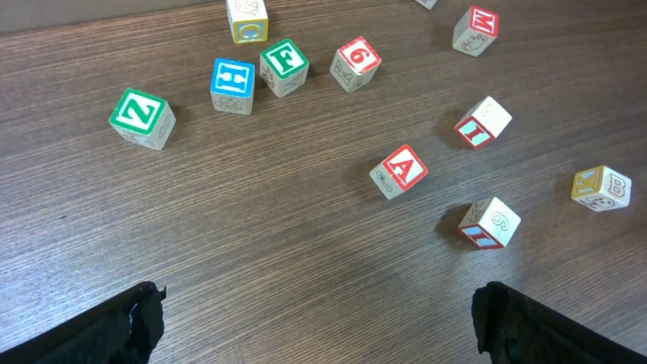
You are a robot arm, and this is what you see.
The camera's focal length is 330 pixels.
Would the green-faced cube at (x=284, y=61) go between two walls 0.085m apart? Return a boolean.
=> true
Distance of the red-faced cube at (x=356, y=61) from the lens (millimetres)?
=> approx. 272mm
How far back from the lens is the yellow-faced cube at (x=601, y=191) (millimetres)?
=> approx. 288mm
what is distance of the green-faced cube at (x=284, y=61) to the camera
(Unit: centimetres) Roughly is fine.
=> approx. 26cm
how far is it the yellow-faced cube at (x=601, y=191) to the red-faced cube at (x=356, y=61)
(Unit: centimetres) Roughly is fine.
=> approx. 25cm
